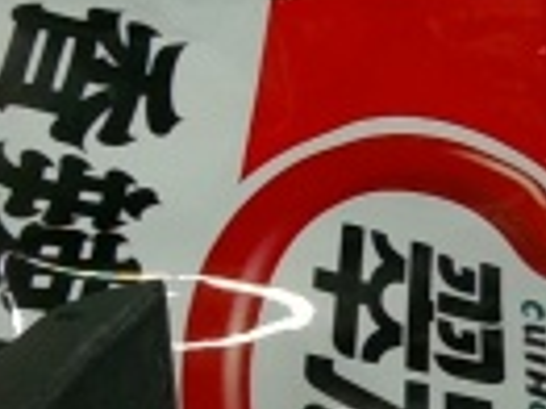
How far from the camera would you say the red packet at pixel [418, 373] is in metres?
0.122
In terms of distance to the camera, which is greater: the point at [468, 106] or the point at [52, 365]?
point at [468, 106]
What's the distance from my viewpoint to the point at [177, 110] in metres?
0.148
